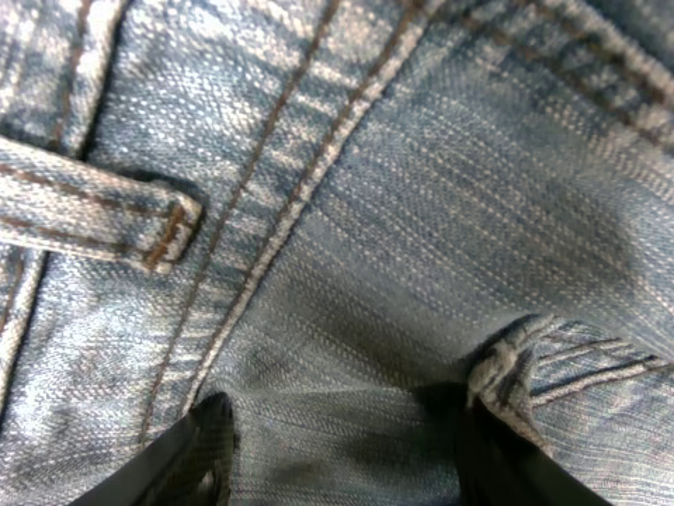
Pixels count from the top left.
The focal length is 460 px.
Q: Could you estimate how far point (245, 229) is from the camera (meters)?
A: about 0.077 meters
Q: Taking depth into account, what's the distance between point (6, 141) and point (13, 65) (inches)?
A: about 0.4 inches
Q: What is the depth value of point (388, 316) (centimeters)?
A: about 8.4 centimeters
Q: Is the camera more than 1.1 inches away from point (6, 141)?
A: yes
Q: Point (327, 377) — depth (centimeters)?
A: about 9.0 centimeters
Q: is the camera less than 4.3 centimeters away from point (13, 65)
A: no
